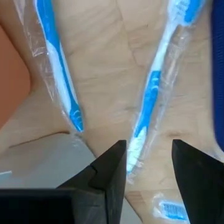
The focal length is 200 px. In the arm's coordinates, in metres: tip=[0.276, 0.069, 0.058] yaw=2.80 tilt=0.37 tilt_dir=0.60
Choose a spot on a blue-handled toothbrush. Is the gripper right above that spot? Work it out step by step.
Blue-handled toothbrush: pixel (148, 102)
Going straight down, the gripper lands at: (159, 91)
Error right in the image ≈ -0.008 m
Error up in the image ≈ -0.011 m
Image right, in the arm's axes = (cos(yaw), sin(yaw)) = (cos(2.80), sin(2.80)) = (-0.942, 0.335)
Image up, in the arm's axes = (-sin(yaw), cos(yaw)) = (-0.335, -0.942)
Move = error right · image right + error up · image up = -0.008 · (-0.942, 0.335) + (-0.011) · (-0.335, -0.942) = (0.011, 0.008) m
Goal = tip + move = (0.276, 0.069) + (0.011, 0.008) = (0.287, 0.077) m
Length of the move = √(0.011² + 0.008²) = 0.014 m
Lined up (within 0.02 m)? 0.014 < 0.02, so yes
